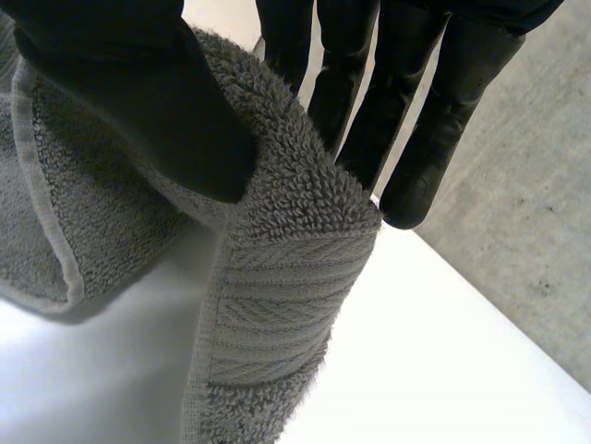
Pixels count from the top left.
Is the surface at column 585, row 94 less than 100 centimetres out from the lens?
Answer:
yes
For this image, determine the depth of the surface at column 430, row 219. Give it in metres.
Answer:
0.662 metres
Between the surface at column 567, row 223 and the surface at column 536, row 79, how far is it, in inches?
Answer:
9.0 inches
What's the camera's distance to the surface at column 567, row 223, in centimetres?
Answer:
54.4 centimetres
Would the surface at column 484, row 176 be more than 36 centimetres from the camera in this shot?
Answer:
yes
